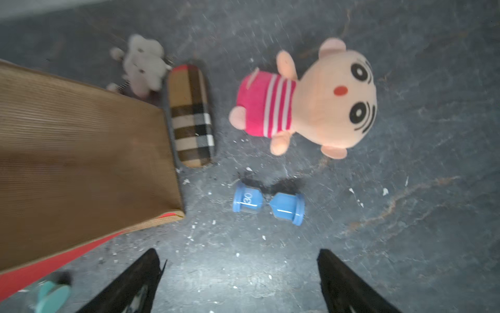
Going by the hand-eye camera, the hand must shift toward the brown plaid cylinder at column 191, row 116 up.
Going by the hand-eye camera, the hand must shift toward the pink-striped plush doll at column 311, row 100 up.
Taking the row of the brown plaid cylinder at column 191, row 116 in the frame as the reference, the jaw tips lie below it.
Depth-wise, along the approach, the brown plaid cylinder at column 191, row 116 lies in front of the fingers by 21 cm.
